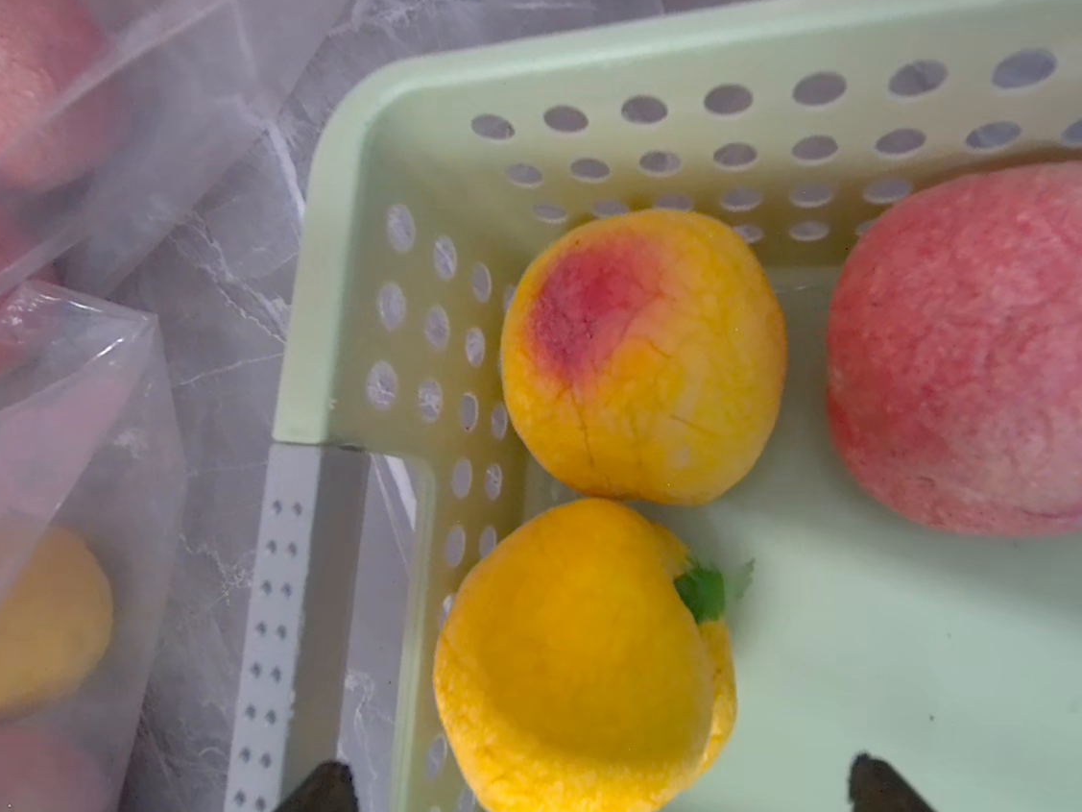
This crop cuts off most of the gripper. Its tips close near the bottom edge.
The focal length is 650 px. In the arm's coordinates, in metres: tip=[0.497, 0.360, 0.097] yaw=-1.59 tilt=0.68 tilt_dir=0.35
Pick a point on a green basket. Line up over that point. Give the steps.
Green basket: pixel (797, 17)
Spot straight below the gripper: (639, 753)
Error right in the picture: about 0.031 m
Error up in the picture: about 0.108 m
Picture right, in the arm's axes = (cos(yaw), sin(yaw)) = (cos(-1.59), sin(-1.59)) = (-0.019, -1.000)
Picture up, in the arm's axes = (-sin(yaw), cos(yaw)) = (1.000, -0.019)
Move = error right * picture right + error up * picture up = 0.031 * (-0.019, -1.000) + 0.108 * (1.000, -0.019) = (0.107, -0.033) m
Goal = tip + move = (0.497, 0.360) + (0.107, -0.033) = (0.604, 0.327) m
Length of the move = sqrt(0.107^2 + (-0.033)^2) = 0.112 m
Lined up to begin with (within 0.02 m)? 0.112 >= 0.02, so no
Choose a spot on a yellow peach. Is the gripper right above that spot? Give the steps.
Yellow peach: pixel (583, 676)
Spot straight below the gripper: (639, 753)
Error right in the picture: about -0.010 m
Error up in the picture: about 0.012 m
Picture right, in the arm's axes = (cos(yaw), sin(yaw)) = (cos(-1.59), sin(-1.59)) = (-0.019, -1.000)
Picture up, in the arm's axes = (-sin(yaw), cos(yaw)) = (1.000, -0.019)
Move = error right * picture right + error up * picture up = -0.010 * (-0.019, -1.000) + 0.012 * (1.000, -0.019) = (0.012, 0.010) m
Goal = tip + move = (0.497, 0.360) + (0.012, 0.010) = (0.509, 0.370) m
Length of the move = sqrt(0.012^2 + 0.010^2) = 0.016 m
Lined up (within 0.02 m)? 0.016 < 0.02, so yes
